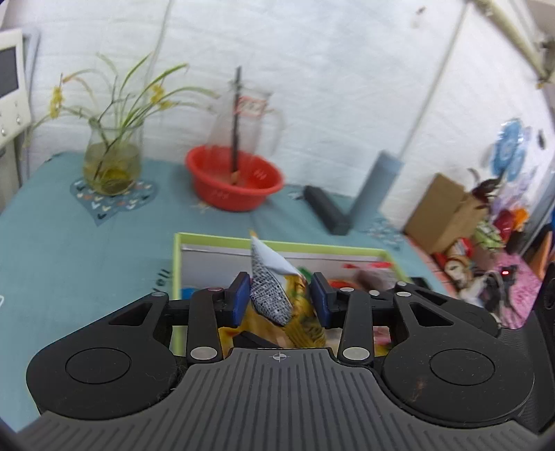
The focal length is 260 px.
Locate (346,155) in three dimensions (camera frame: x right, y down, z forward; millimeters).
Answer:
(163, -159, 639)

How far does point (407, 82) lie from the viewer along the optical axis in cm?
54.8

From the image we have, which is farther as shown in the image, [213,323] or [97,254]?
[97,254]

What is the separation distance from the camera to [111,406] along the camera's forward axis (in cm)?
3.5

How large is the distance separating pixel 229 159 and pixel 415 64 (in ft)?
1.734

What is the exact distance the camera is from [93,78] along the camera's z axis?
1.145 ft

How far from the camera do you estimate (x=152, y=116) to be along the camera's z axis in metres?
0.448

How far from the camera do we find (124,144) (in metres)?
0.349

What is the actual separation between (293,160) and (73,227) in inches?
19.05

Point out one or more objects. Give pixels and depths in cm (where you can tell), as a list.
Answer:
- green box (221, 239): 25.2 cm
- glass jug (248, 118)
- red basket (233, 180)
- grey cylinder (378, 183): 51.9 cm
- black bar (326, 210): 53.2 cm

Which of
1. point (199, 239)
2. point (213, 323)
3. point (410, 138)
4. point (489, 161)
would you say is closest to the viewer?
point (213, 323)

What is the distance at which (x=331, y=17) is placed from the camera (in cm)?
41.3

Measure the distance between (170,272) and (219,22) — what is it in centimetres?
44.0

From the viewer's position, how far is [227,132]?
0.443 metres

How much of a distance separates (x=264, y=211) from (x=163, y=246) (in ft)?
0.717

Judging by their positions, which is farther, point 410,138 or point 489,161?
point 489,161

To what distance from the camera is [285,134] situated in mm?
561

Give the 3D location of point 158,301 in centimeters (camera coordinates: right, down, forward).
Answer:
(-4.7, 3.2, 8.7)
